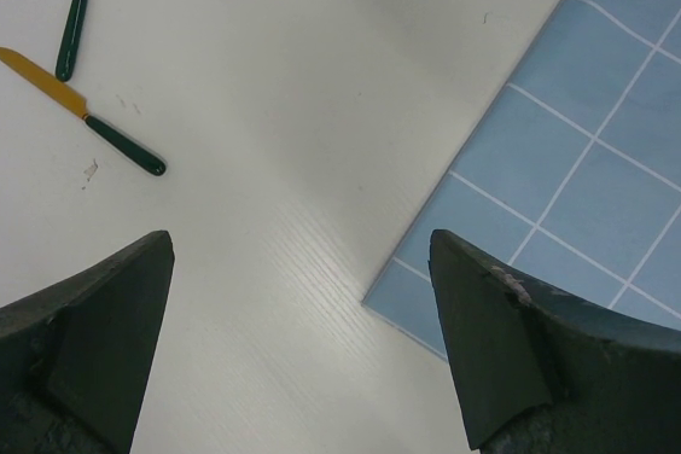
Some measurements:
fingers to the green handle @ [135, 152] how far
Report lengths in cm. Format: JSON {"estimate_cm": 29.1}
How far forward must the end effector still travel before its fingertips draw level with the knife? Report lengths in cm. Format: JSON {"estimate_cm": 23.5}
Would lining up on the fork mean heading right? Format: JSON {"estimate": false}
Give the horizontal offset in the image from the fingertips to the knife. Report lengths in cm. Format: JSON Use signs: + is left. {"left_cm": 20.2}
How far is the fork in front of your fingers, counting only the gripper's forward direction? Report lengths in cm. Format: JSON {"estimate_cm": 25.1}
